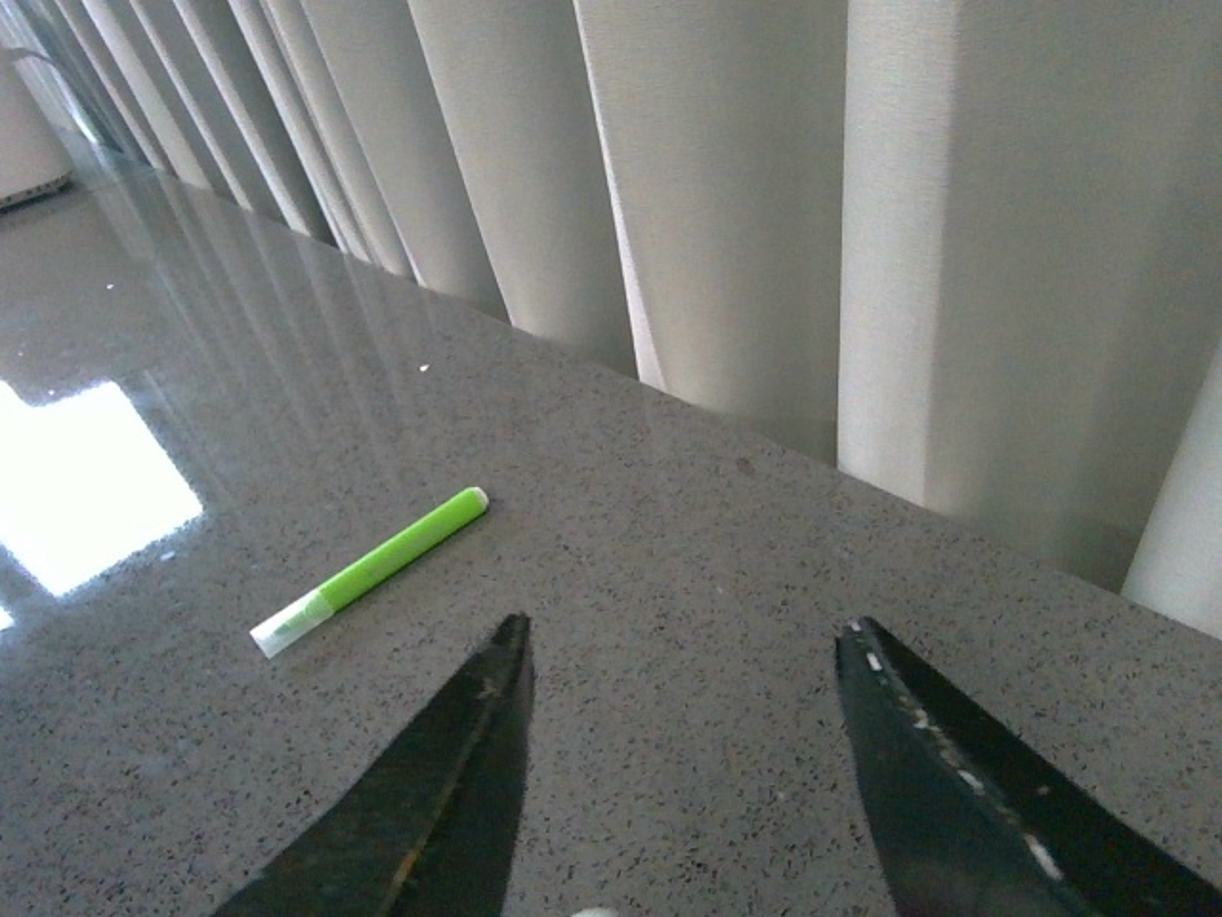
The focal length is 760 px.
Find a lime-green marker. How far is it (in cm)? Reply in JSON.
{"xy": [464, 507], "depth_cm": 40.0}
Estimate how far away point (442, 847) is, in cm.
6.5
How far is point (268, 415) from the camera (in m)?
0.518
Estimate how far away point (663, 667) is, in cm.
32.0
